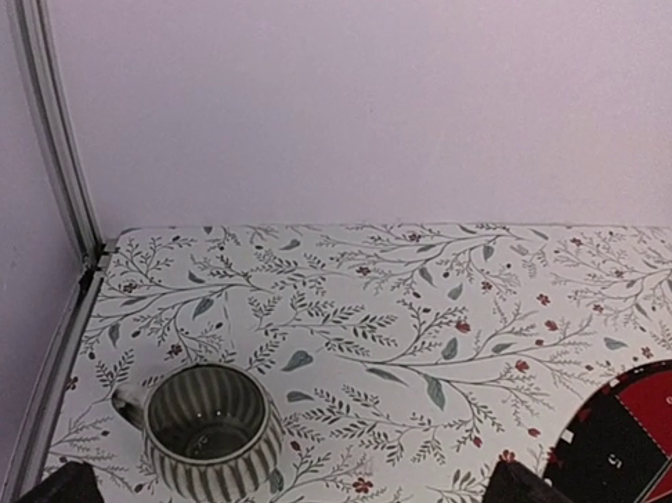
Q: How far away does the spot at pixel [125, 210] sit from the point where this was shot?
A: Approx. 54.4 centimeters
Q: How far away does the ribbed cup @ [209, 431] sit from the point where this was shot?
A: Approx. 34.2 centimeters
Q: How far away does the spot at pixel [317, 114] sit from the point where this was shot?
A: Approx. 49.1 centimeters
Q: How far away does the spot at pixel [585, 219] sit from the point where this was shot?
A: Approx. 62.3 centimeters
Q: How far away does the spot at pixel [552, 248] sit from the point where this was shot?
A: Approx. 58.2 centimeters
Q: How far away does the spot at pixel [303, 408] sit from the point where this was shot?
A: Approx. 38.8 centimeters
